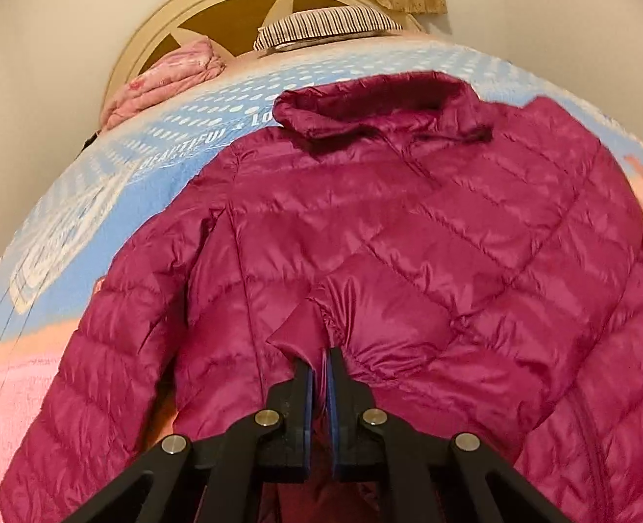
The surface at (248, 293) lies at roughly 16 cm from the camera.
The camera is separated from the surface at (272, 86) by 60 cm.
Measured point to point, the surface at (345, 493) and the surface at (488, 319) are 10 cm apart.
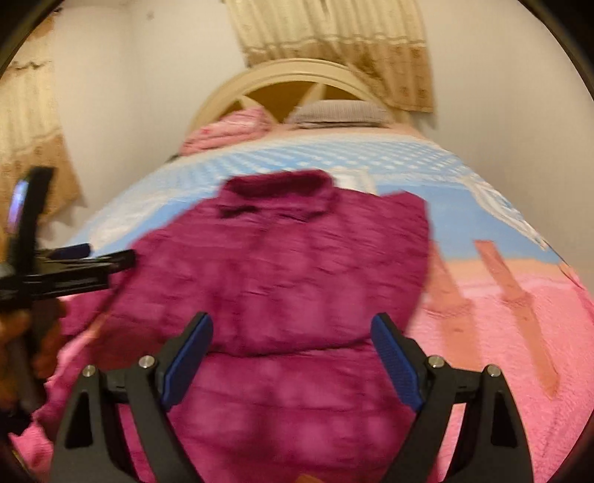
The surface at (413, 378) lies at roughly 6 cm from the camera.
The camera is separated from the surface at (299, 279) by 26 cm.
Measured point to point, the surface at (321, 275) and the surface at (251, 196) are 25 cm apart.
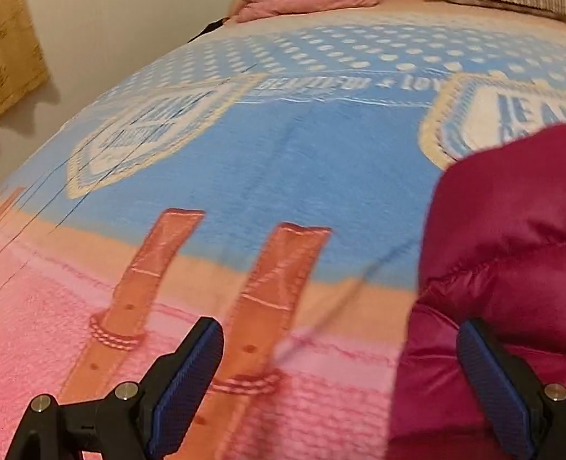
The surface at (165, 228) lies at roughly 29 cm from the camera.
The camera is separated from the surface at (132, 103) by 62 cm.
Measured point to point, the surface at (336, 393) and the surface at (413, 134) are 26 cm apart.
